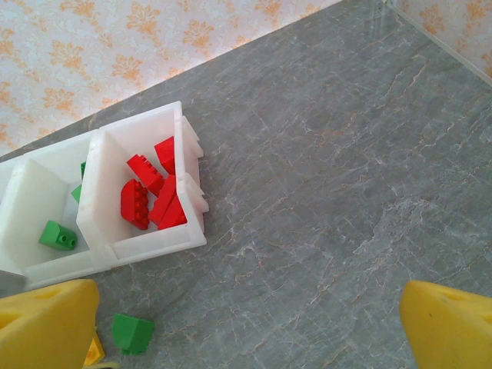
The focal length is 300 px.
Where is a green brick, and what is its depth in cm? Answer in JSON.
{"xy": [57, 237], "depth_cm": 38.4}
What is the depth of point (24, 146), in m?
0.578
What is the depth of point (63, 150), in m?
0.412
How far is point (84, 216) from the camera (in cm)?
32.8
